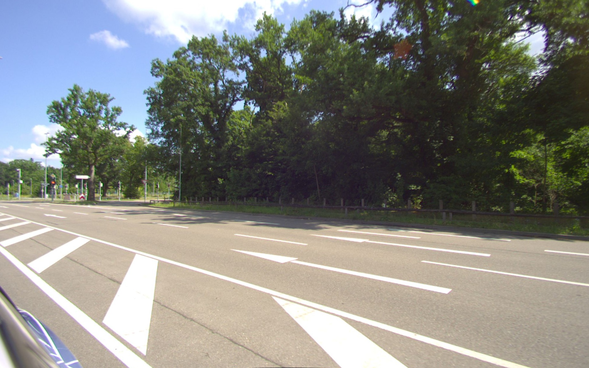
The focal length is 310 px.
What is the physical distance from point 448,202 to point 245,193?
18052 mm

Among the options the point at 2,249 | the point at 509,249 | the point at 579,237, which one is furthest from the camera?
the point at 579,237

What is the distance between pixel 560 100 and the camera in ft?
46.5

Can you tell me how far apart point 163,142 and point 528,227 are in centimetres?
4555

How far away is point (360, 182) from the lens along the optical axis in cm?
2170

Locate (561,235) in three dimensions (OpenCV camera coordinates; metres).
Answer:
(8.96, 1.68, 10.08)

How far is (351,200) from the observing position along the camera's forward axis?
23224 mm

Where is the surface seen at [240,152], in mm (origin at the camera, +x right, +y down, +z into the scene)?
(-5571, -3338, 34560)

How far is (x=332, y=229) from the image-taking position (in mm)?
11618

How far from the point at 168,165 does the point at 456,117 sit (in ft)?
110

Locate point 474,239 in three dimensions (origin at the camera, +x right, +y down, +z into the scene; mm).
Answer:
(5548, 1664, 9196)

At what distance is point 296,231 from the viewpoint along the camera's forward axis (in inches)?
425

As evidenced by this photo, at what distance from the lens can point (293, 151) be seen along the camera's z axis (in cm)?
2511

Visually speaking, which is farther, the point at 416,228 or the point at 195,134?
the point at 195,134

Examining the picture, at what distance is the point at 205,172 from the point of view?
3681cm

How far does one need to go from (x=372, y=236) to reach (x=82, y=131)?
1798 inches

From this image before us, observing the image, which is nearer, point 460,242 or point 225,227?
point 460,242

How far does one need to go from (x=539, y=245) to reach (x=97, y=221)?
60.6 feet

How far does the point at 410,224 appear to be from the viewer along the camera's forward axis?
529 inches

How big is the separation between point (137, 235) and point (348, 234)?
7.15 metres

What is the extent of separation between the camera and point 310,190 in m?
28.6

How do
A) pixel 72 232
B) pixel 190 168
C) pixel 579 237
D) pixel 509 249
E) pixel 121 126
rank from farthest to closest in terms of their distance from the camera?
pixel 121 126
pixel 190 168
pixel 72 232
pixel 579 237
pixel 509 249

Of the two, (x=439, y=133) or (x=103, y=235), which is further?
(x=439, y=133)
